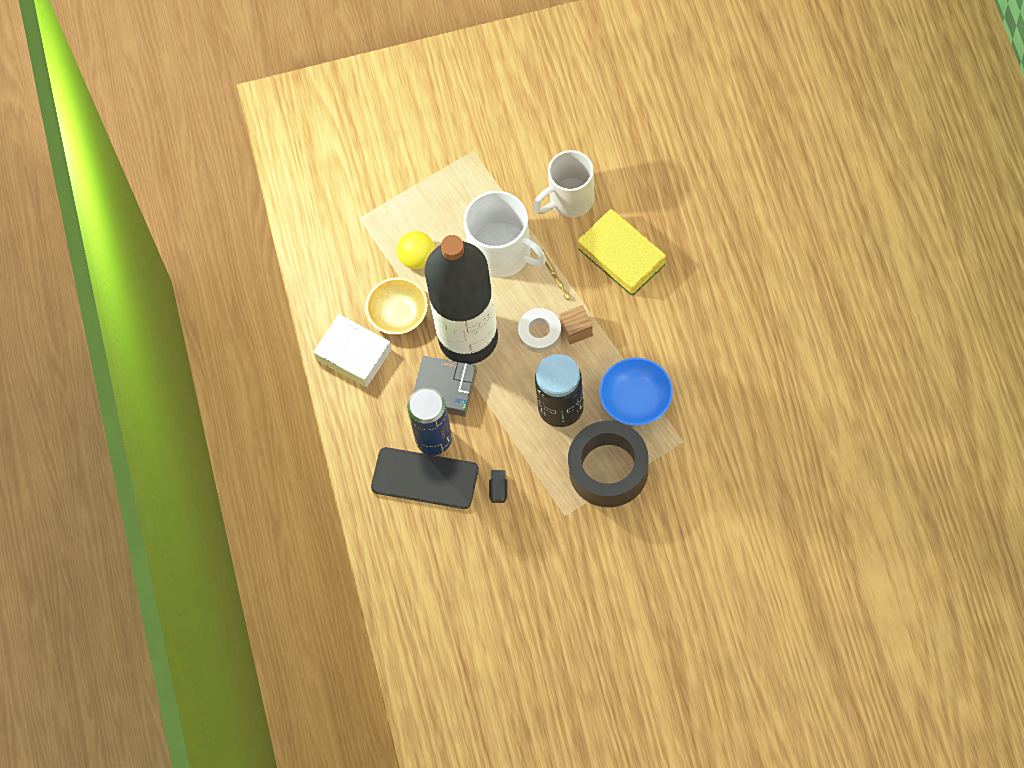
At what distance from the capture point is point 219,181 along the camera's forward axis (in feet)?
14.44

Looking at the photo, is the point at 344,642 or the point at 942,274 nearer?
the point at 942,274

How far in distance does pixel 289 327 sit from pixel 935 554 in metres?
1.35

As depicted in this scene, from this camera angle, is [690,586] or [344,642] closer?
[690,586]

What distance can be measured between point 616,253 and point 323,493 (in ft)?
2.75

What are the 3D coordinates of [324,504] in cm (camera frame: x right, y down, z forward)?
(-31.8, 20.4, 415.6)

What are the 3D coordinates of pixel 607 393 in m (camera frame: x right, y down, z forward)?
(0.137, 0.014, 3.521)

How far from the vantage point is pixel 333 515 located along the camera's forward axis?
4148 millimetres

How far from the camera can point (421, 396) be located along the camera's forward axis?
340.3 centimetres

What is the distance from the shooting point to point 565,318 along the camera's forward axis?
11.621 ft

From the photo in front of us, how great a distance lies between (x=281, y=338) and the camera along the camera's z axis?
4.28 m

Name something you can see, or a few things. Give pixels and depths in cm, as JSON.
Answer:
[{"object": "sponge", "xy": [621, 252], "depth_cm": 358.3}, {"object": "mug", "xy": [568, 185], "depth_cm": 366.0}]

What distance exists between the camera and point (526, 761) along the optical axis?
10.945 feet

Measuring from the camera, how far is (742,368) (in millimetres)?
3538

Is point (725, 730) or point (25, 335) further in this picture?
point (25, 335)

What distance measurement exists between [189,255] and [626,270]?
3.522 feet

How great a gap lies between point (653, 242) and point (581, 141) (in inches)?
7.89

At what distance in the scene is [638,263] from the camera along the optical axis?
11.728 feet
